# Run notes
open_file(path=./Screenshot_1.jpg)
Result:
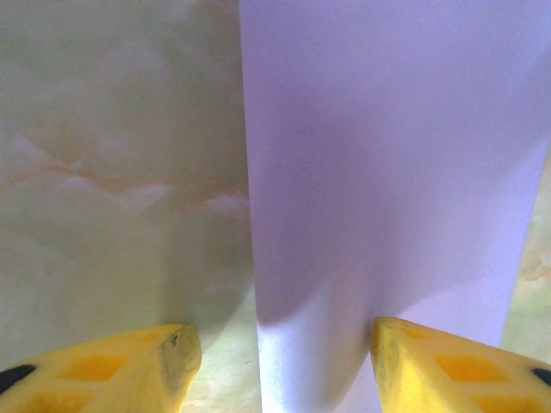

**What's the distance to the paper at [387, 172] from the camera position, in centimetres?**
Approximately 8.5 centimeters

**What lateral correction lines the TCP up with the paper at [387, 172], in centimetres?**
Right by 2.7 centimeters

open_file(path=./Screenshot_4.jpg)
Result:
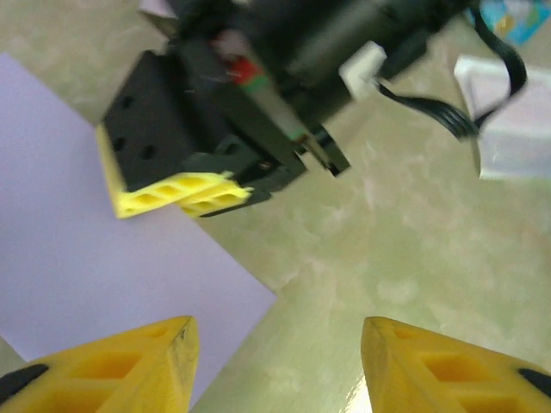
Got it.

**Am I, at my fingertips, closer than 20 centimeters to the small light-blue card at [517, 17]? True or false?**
False

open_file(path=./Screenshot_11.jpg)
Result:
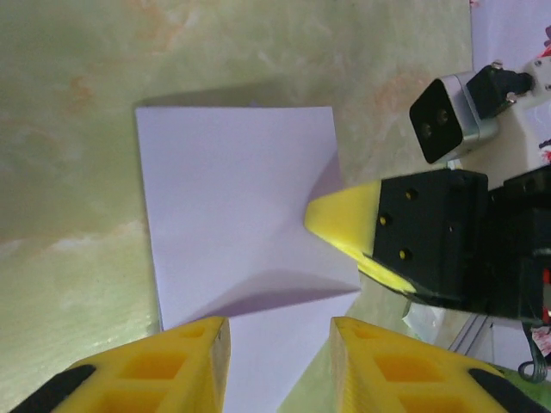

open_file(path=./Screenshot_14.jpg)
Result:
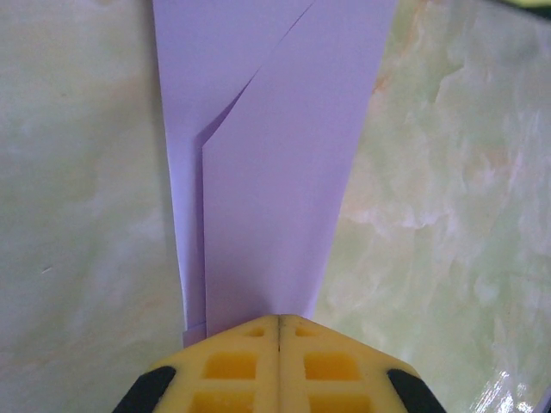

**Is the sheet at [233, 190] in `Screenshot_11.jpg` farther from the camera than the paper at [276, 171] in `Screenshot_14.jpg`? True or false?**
True

